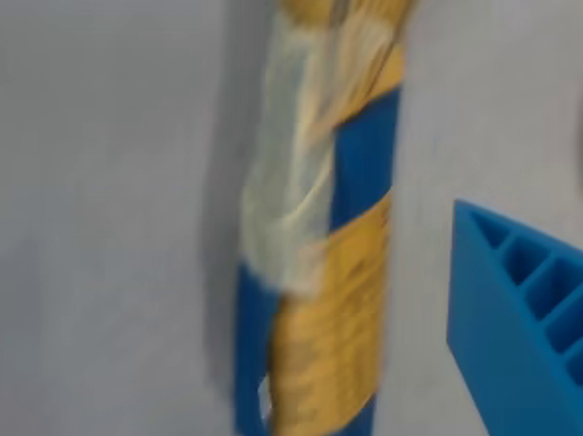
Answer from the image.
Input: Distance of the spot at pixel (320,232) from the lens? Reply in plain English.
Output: The camera is 25.1 centimeters from the spot at pixel (320,232).
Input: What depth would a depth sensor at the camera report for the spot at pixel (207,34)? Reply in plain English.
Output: It's roughly 26.9 centimeters from the lens.
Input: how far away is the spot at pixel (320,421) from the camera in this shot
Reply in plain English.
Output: The depth is 27.0 centimeters.
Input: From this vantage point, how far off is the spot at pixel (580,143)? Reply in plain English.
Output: Estimated at 28.6 centimeters.
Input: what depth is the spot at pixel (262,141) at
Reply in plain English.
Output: Estimated at 25.5 centimeters.
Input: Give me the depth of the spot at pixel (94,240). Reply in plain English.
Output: 28.5 centimeters, roughly.
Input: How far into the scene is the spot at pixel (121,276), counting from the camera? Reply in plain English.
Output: Depth: 28.9 centimeters.
